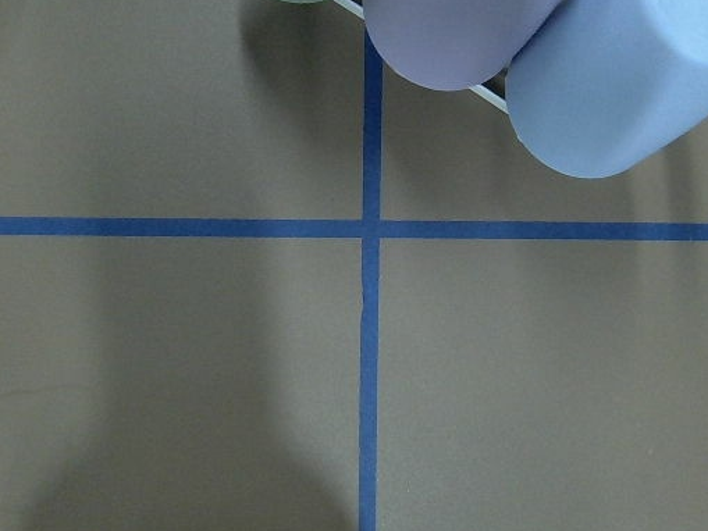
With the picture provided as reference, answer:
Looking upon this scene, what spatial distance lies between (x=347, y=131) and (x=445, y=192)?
6.4 cm

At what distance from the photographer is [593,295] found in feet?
1.17

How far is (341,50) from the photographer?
1.149 feet

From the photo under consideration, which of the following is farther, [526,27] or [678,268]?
[678,268]

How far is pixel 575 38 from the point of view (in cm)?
22.3

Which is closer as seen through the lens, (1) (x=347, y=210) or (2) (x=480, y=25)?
(2) (x=480, y=25)

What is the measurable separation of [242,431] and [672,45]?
28.8cm

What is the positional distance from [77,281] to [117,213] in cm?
4.4

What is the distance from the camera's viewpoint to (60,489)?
1.226ft

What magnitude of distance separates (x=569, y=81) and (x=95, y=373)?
29.1 cm

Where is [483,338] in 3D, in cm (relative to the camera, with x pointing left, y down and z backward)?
(-7.3, 4.1, -36.0)

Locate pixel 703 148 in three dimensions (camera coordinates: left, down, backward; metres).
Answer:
(-0.195, -0.066, -0.348)

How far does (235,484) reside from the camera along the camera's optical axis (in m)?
0.37

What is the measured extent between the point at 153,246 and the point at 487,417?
0.21 metres

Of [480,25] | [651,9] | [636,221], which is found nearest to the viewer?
[651,9]

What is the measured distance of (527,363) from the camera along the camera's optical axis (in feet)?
1.18

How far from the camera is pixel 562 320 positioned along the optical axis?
0.36 meters

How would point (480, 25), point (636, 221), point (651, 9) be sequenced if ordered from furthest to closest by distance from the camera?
point (636, 221) > point (480, 25) > point (651, 9)

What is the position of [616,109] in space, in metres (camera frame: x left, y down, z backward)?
(-0.093, -0.055, -0.222)

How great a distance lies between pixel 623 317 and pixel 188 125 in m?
0.27

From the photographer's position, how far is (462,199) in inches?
13.96

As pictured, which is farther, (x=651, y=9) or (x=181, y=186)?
(x=181, y=186)

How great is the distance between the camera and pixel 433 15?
23.1 centimetres
